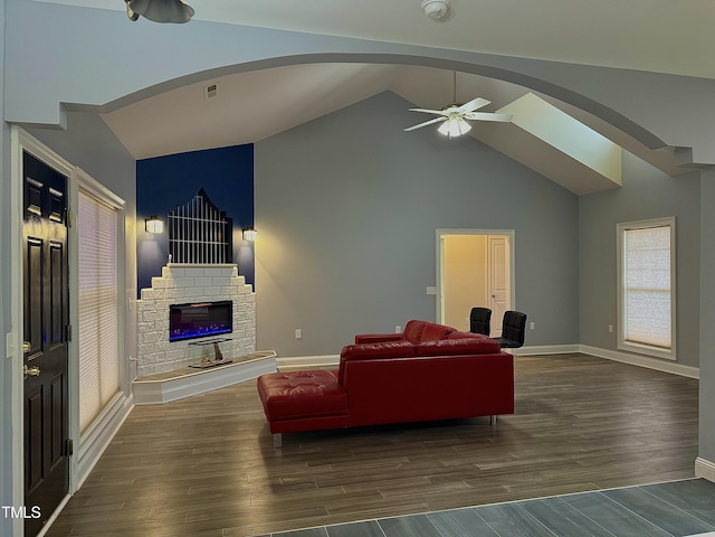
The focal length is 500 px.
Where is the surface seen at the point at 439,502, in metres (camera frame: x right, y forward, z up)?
(0.51, 3.11, -1.45)

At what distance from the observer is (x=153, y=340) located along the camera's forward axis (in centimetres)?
590

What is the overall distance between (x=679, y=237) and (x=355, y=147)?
185 inches

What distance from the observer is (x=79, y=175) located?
345 cm

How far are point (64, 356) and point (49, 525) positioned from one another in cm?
97

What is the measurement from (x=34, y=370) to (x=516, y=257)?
7.31 metres

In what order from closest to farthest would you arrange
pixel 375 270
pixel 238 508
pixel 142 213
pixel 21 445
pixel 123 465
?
pixel 21 445 → pixel 238 508 → pixel 123 465 → pixel 142 213 → pixel 375 270

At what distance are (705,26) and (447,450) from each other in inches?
128

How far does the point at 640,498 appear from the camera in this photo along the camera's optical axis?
3.14m

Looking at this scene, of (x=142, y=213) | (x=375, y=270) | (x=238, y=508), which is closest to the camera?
(x=238, y=508)

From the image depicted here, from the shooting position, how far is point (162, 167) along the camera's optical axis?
6109 millimetres

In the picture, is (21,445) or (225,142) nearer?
(21,445)

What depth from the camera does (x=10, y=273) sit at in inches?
90.4

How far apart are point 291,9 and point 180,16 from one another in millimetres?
804

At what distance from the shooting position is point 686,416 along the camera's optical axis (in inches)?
192

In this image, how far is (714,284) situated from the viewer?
132 inches

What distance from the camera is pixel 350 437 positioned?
434cm

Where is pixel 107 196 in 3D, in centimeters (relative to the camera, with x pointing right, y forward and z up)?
(-213, 430, 62)

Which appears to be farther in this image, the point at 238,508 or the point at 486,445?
the point at 486,445

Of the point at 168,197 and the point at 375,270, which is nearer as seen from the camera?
the point at 168,197

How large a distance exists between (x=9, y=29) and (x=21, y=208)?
797 mm

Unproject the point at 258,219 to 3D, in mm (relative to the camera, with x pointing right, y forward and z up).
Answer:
(-1446, 7359, 711)

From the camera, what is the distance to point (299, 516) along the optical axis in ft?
9.67
